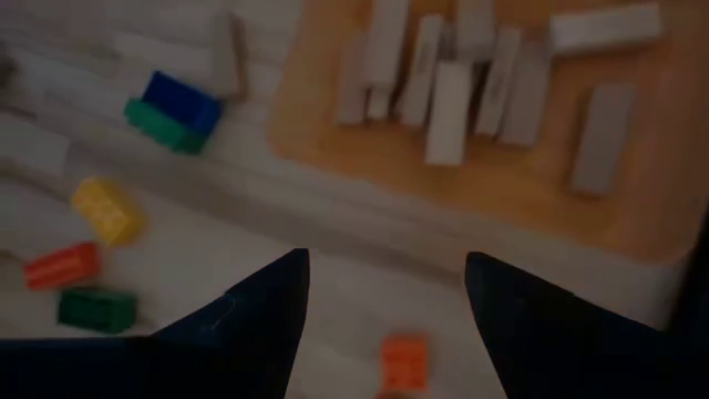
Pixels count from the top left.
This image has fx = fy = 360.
For the wooden block at pixel x=614, y=95 to come late in a sideways sweep across the picture, which side should the sweep start on, right or left?
left

In standard pixel coordinates, does the wooden block at pixel x=614, y=95 have a smaller x-coordinate than the green brick at pixel x=96, y=309?
no

With the camera looking straight north, which compass direction, east or west, leads from the Jenga block at pixel x=447, y=129 toward the green brick at pixel x=96, y=309?
west

Moving your eyes upward from the bottom of the picture, which do you hit first: the wooden block at pixel x=614, y=95 or the small square orange plastic block at pixel x=404, y=349?
the small square orange plastic block

